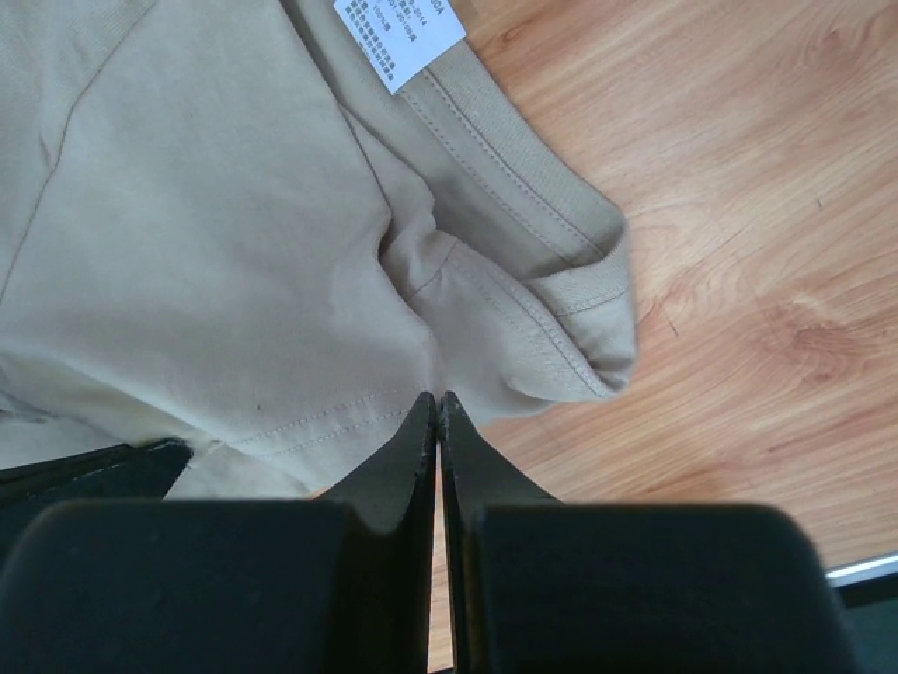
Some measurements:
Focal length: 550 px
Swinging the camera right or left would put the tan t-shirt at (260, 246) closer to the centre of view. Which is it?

left

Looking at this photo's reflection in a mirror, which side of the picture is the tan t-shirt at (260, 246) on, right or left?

right

